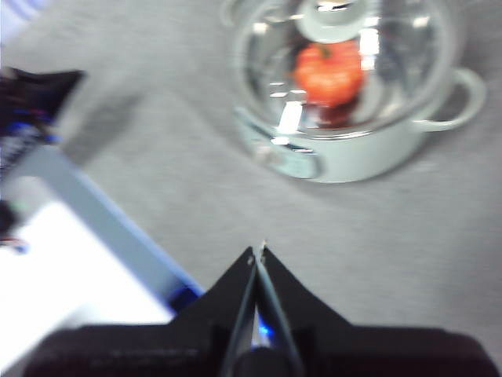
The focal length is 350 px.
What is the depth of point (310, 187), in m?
0.467
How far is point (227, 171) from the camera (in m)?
0.499
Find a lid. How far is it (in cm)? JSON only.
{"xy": [326, 70], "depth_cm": 39.9}
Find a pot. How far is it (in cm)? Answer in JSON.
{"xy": [409, 41], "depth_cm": 42.6}
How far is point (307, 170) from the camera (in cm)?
39.1
